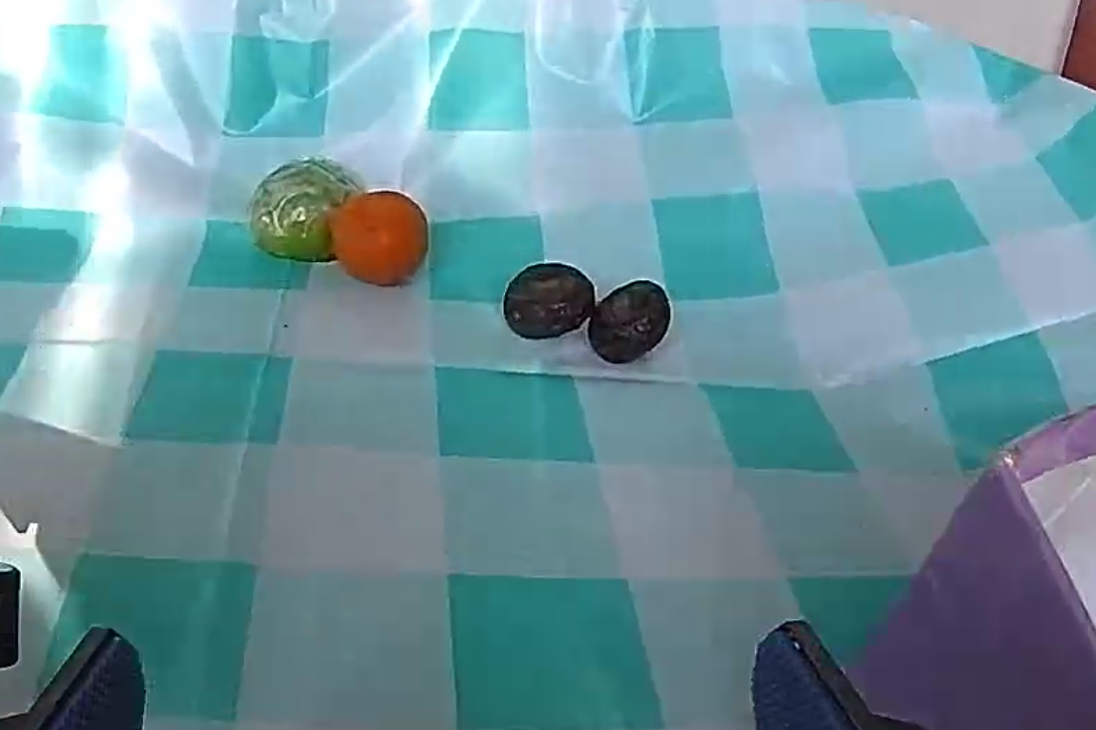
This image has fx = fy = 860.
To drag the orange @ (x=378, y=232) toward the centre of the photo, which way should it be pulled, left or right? right
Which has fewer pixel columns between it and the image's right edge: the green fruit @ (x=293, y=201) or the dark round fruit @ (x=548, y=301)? the dark round fruit
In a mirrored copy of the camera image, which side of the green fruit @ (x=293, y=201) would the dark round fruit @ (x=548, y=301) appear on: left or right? left
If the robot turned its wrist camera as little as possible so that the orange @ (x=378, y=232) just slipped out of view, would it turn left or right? right
